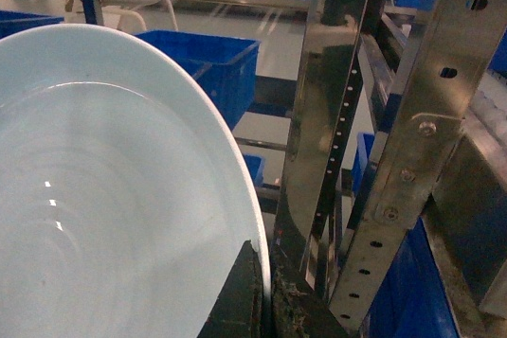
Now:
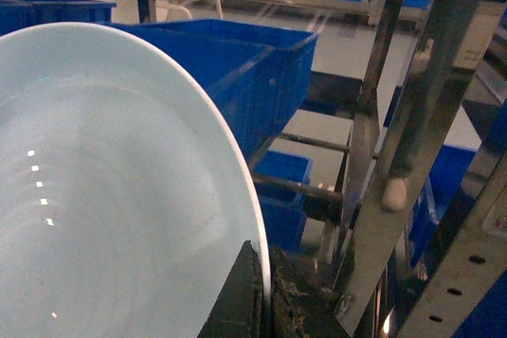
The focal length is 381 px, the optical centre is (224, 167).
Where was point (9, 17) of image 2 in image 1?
out of view
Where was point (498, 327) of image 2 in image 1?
[410, 297]
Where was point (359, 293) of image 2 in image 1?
hidden
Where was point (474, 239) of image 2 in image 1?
[371, 228]
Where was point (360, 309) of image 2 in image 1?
hidden
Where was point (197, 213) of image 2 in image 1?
moved
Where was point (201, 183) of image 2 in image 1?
moved
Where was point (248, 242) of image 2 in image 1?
on the gripper
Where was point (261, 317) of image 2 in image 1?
on the gripper
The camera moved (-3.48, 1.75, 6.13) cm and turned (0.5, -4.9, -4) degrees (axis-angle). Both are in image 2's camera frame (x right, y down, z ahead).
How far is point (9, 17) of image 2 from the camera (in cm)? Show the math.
Same point in image 1: out of view, so can't triangulate
Estimated depth ~ 85.4 cm
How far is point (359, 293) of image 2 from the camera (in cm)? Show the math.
Same point in image 1: hidden, so can't triangulate
Estimated depth ~ 39.3 cm
